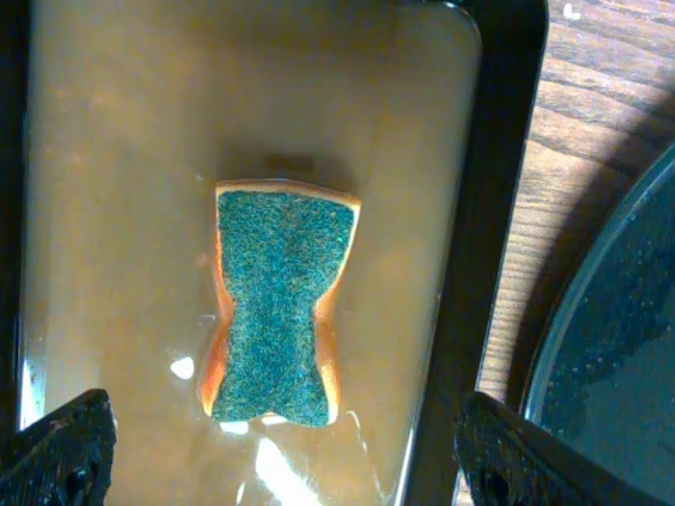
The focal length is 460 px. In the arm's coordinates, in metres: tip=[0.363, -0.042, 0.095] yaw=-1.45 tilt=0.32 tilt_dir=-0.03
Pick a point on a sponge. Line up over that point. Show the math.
Sponge: at (276, 304)
Where the gripper would land: (274, 319)
Offset right in the image ≈ 0.001 m
Offset up in the image ≈ 0.006 m
Image right, in the arm's axes = (cos(yaw), sin(yaw)) = (cos(-1.45), sin(-1.45)) = (0.121, -0.993)
Image up, in the arm's axes = (-sin(yaw), cos(yaw)) = (0.993, 0.121)
Move = offset right × image right + offset up × image up = 0.001 × (0.121, -0.993) + 0.006 × (0.993, 0.121) = (0.006, 0.000) m
New position = tip + move = (0.363, -0.042) + (0.006, 0.000) = (0.369, -0.042) m
Distance to move = √(0.006² + 0.000²) = 0.006 m
Lined up before the move (within 0.02 m)? 0.006 < 0.02, so yes
